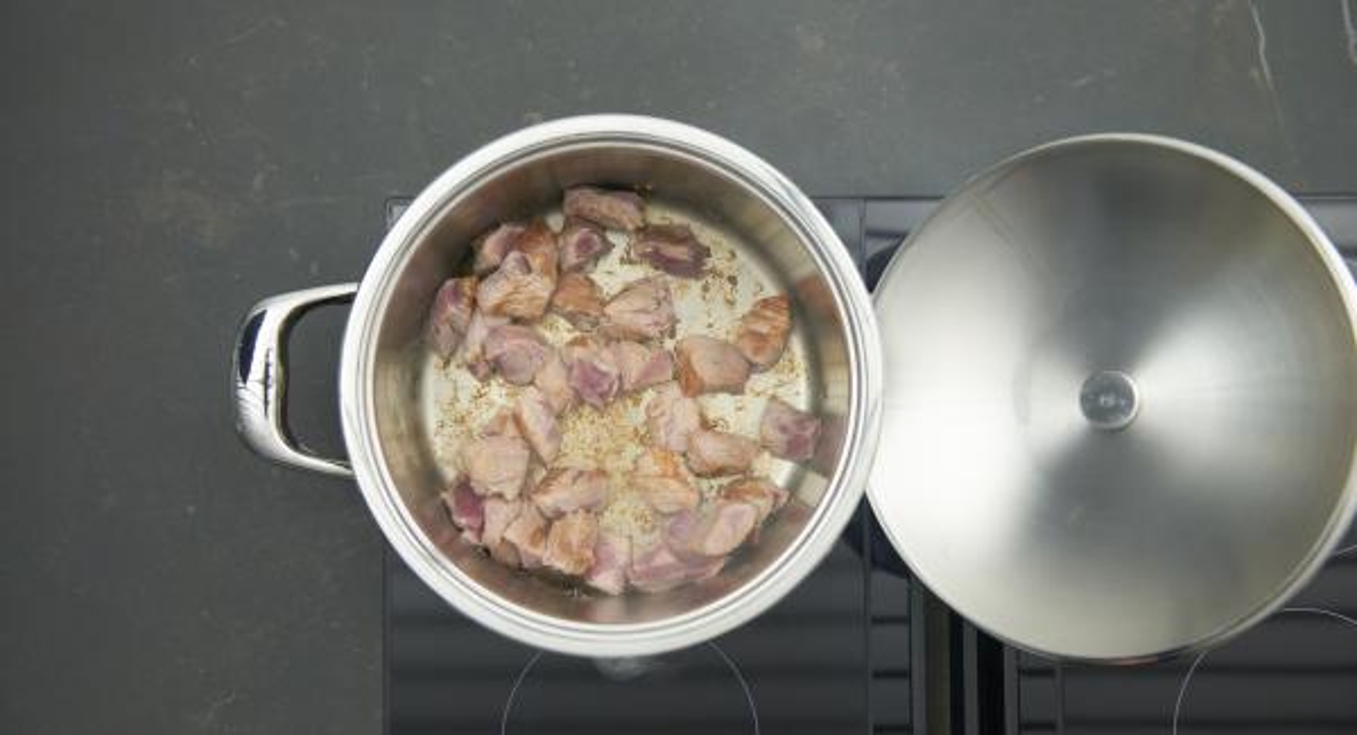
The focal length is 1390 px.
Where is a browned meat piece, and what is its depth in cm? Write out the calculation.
Location: (668, 568)
Edge pixels: (627, 573), (724, 561)
Size in pixels = sqrt((724 - 627)**2 + (573 - 561)**2) = 98 px
Real size ~ 5.0 cm
Depth = focal length * real size / size in pixels = 1390 * 5.0 / 98 = 70.9 cm
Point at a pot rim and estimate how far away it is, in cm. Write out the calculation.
Location: (747, 591)
Edge pixels: (358, 478), (869, 301)
Size in pixels = sqrt((869 - 358)**2 + (478 - 301)**2) = 541 px
Real size ~ 24.7 cm
Depth = focal length * real size / size in pixels = 1390 * 24.7 / 541 = 63.5 cm
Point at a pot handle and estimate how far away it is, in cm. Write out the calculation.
Location: (272, 378)
Edge pixels: (274, 460), (279, 295)
Size in pixels = sqrt((279 - 274)**2 + (460 - 295)**2) = 165 px
Real size ~ 7.8 cm
Depth = focal length * real size / size in pixels = 1390 * 7.8 / 165 = 65.7 cm
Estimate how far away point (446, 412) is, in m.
0.751
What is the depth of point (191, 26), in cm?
84.1
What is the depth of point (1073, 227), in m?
0.649
